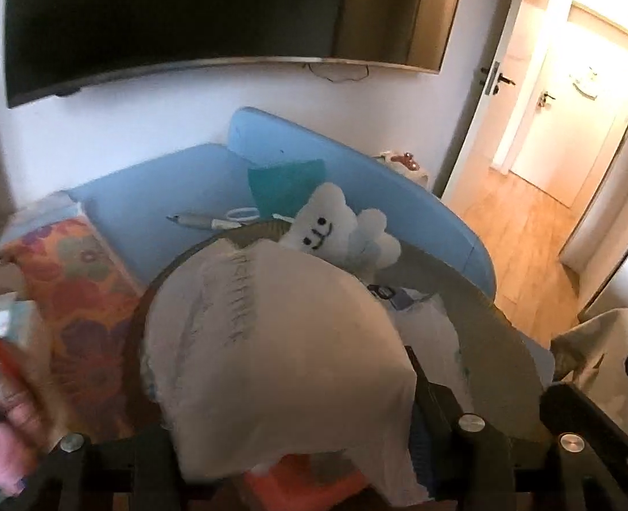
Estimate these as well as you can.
How far is the spot at pixel (359, 337) from me, looking through this camera? Report lengths in millimetres. Format: JSON Answer: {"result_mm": 95}
camera to the spot at pixel (620, 233) distance pls
Report lengths in millimetres. Format: JSON Answer: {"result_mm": 1534}
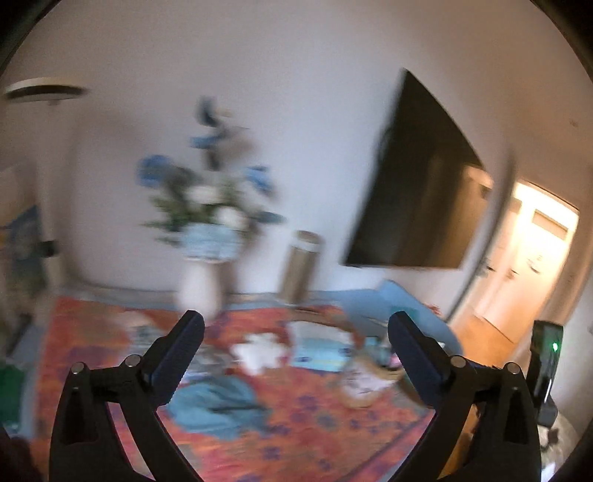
How far is the spot at pixel (393, 296) from me, looking through this camera? Report lengths in millimetres. Format: JSON Answer: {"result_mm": 783}
camera to the spot at pixel (271, 174) distance pls
Report lengths in millimetres. Format: JSON Answer: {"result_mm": 488}
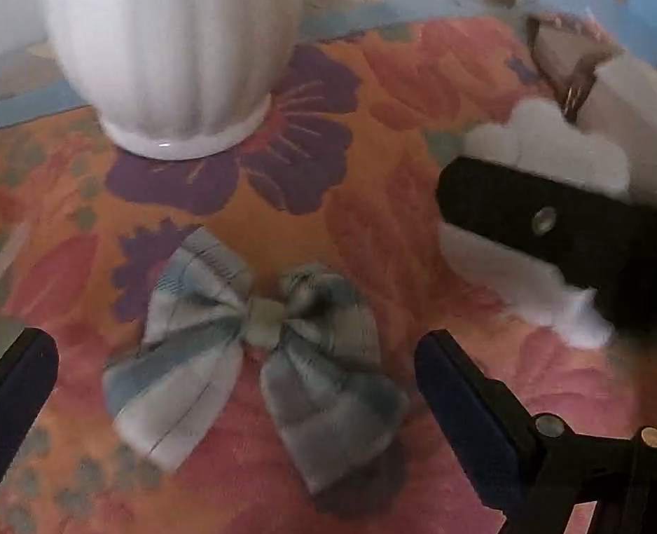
How far is the spot at pixel (291, 160) from me, looking through this camera? Report lengths in millimetres. Format: JSON Answer: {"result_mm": 158}
camera to the spot at pixel (272, 45) distance pls
Report lengths in millimetres. Format: JSON Answer: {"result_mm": 120}
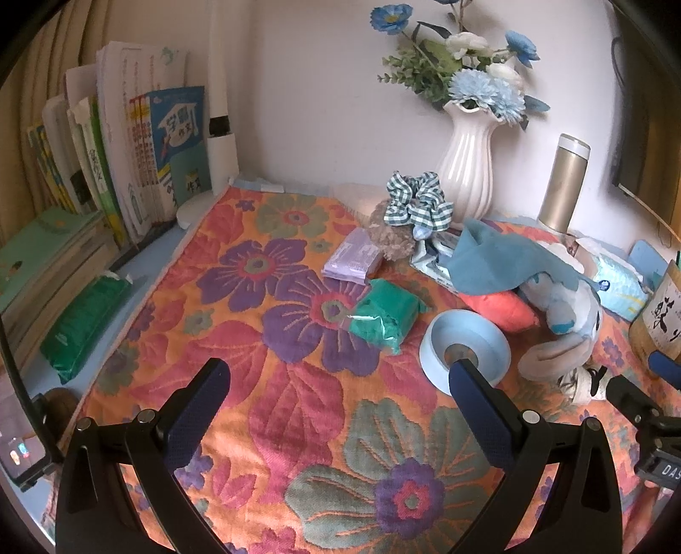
How far is the spot at pixel (316, 111) from me, looking through this camera? Report lengths in millimetres. Format: JSON Answer: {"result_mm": 352}
camera to the spot at pixel (380, 96) distance pls
Report lengths in millimetres. Format: JSON Answer: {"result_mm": 326}
